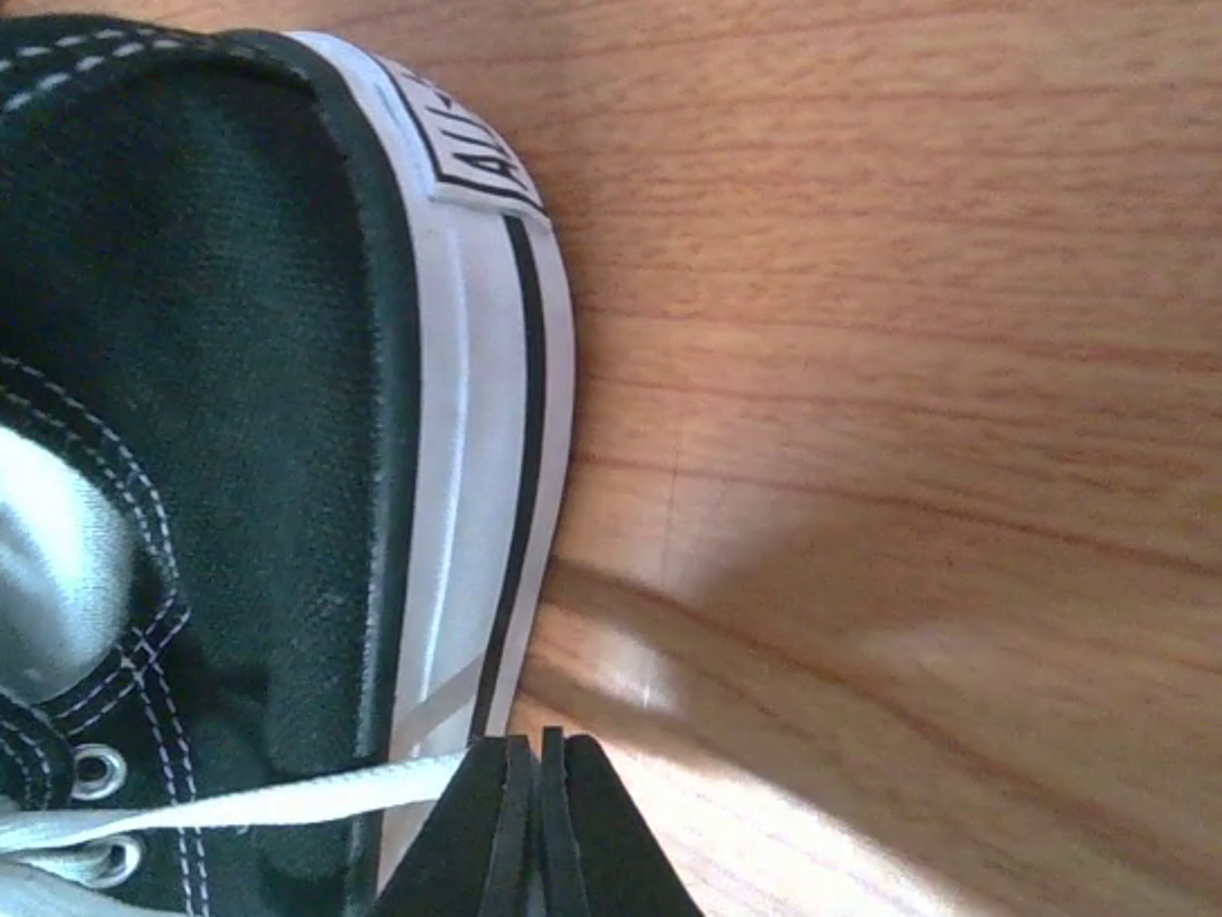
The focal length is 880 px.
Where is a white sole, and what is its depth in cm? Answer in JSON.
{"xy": [495, 318], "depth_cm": 8.7}
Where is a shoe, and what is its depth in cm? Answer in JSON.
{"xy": [221, 295], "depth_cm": 8.3}
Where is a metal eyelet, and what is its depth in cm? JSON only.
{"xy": [102, 772], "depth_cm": 14.2}
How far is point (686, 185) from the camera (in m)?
0.089
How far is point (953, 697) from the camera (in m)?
0.082
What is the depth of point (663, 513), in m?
0.097
